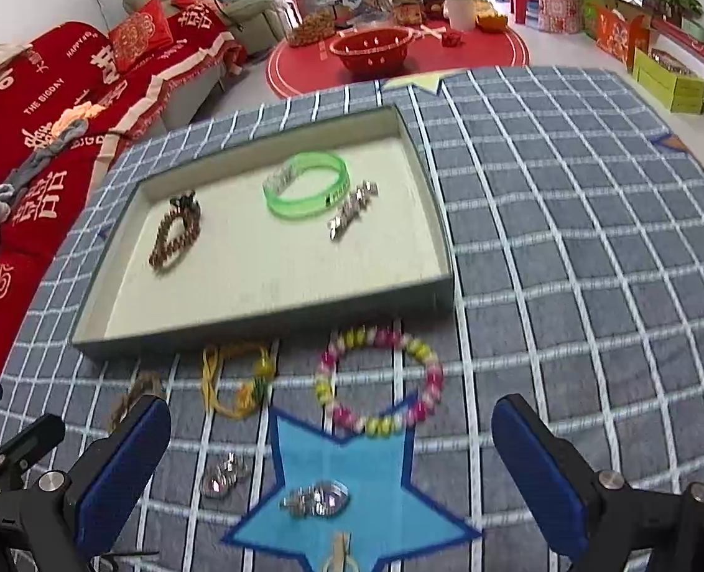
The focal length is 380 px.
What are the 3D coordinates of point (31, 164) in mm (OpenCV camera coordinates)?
(-1139, -446, 959)

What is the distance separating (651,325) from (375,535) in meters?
0.203

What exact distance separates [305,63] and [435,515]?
1.000m

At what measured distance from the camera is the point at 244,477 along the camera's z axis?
0.192 m

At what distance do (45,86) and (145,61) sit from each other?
1.786ft

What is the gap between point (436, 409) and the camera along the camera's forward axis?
19.4cm

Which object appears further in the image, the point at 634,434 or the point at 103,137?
the point at 103,137

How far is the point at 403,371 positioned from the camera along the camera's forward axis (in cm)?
21.2

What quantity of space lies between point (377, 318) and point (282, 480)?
10.9 centimetres

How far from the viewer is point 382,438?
19.1 cm

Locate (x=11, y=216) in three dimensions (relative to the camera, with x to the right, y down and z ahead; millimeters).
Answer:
(-1032, -217, 807)

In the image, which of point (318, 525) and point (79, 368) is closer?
point (318, 525)

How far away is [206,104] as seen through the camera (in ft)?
6.500

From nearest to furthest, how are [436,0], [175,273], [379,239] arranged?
[379,239] → [175,273] → [436,0]

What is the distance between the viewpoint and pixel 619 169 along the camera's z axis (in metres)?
0.266

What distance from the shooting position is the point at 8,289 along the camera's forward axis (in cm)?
63.7

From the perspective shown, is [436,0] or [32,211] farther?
[436,0]

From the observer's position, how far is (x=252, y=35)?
1.997 m

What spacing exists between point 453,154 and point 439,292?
0.544 ft

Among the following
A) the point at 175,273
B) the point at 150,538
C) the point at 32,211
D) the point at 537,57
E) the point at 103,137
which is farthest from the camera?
the point at 537,57

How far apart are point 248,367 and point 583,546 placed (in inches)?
8.52

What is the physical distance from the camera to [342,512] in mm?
171

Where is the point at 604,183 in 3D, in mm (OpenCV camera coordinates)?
(212, -85, 260)
